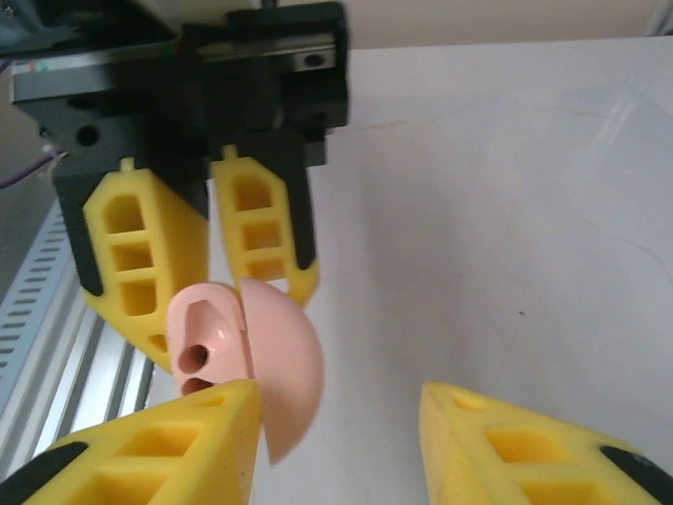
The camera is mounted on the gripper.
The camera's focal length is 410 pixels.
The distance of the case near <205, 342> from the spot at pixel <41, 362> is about eleven inches.
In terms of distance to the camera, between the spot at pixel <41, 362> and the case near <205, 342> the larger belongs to the spot at pixel <41, 362>.
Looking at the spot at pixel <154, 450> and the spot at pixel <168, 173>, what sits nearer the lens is the spot at pixel <154, 450>.
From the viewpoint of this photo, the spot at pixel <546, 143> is eighteen inches away.
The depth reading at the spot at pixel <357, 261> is fourteen inches.
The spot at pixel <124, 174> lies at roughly four inches from the camera.
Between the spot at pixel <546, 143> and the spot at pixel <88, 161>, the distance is eighteen inches.
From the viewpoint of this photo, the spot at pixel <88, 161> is four inches away.
